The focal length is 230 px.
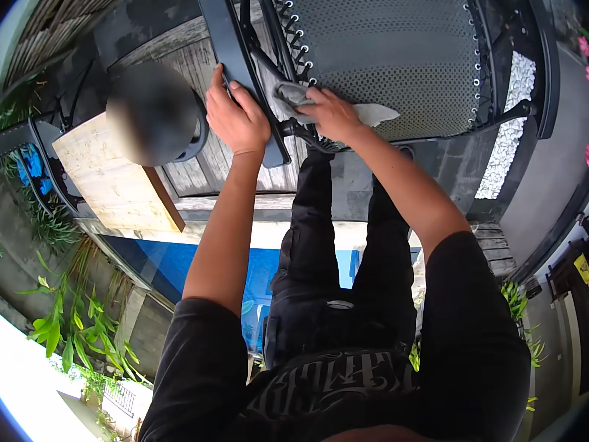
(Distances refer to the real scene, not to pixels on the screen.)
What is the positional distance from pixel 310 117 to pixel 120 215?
0.853 m

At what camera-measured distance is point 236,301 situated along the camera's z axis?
285 millimetres

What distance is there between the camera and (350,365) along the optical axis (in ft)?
0.708

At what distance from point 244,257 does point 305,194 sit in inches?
18.17

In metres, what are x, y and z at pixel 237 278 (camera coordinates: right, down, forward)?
(-0.076, 0.076, 0.288)

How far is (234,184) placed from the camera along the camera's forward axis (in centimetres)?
31.0

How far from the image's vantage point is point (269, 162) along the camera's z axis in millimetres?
407

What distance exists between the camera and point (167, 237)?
1777mm

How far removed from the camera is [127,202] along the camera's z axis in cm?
67.2

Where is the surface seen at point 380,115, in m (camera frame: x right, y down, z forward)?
(0.204, -0.248, 0.469)

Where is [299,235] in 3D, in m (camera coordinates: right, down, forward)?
(0.013, 0.042, 0.657)

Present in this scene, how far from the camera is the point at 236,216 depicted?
302 millimetres

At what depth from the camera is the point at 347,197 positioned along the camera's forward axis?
1.178m

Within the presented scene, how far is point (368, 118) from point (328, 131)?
14.9cm

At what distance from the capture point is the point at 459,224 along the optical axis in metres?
0.238
